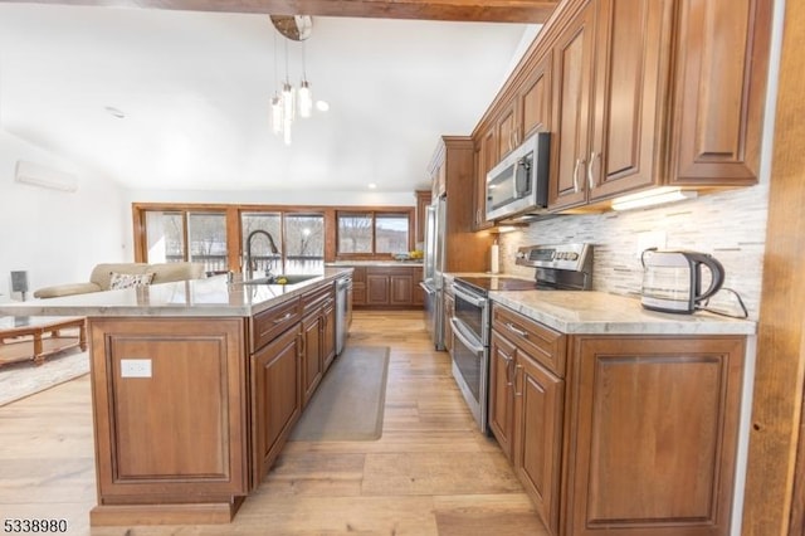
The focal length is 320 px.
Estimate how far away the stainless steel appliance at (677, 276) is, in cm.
118.0
